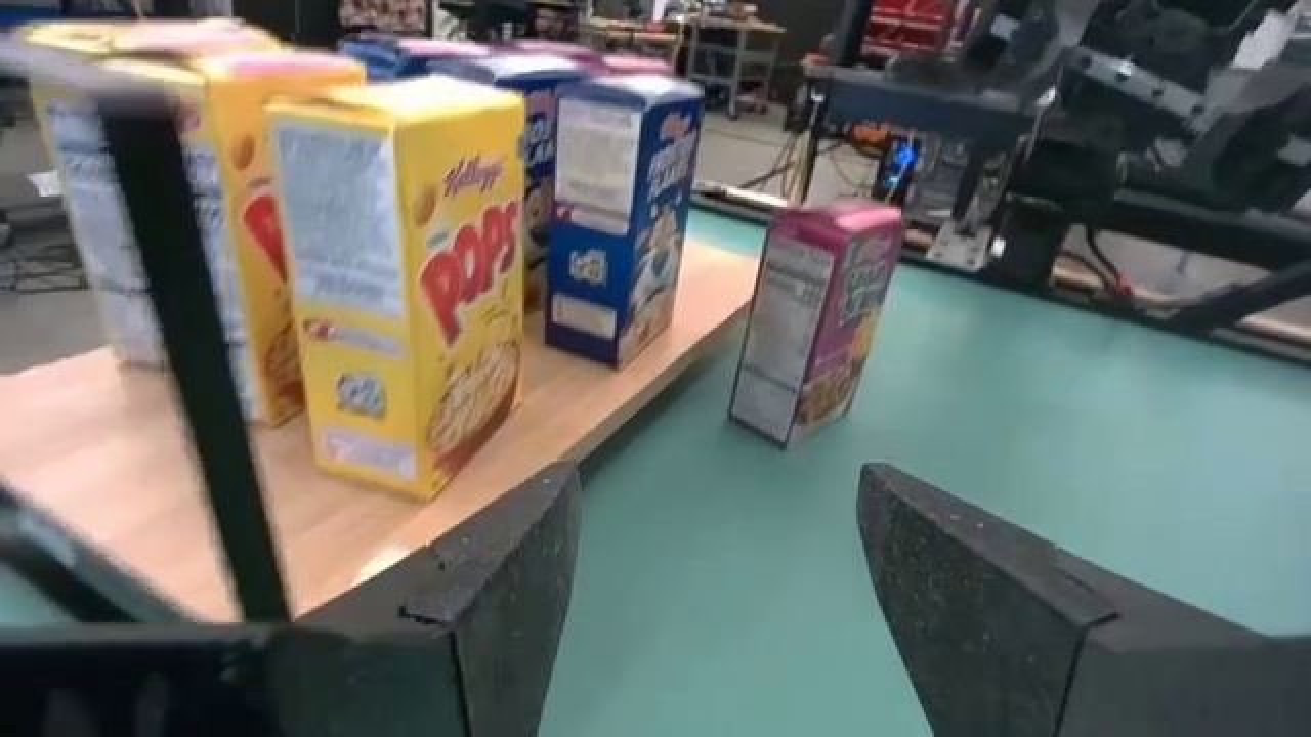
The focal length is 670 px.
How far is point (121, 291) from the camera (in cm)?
24.5
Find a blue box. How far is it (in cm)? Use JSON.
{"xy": [398, 58], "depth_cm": 30.7}
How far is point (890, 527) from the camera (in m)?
0.093
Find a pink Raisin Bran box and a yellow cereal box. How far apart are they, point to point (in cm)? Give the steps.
Pink Raisin Bran box: pixel (830, 254), depth: about 30.4 cm
Yellow cereal box: pixel (398, 150), depth: about 16.8 cm
Offset across the image: about 14.5 cm
Depth offset = 30.4 - 16.8 = 13.6 cm
Straight-line distance = sqrt(offset across the image^2 + depth offset^2) = sqrt(14.5^2 + 13.6^2) = 19.9 cm
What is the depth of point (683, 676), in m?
0.230
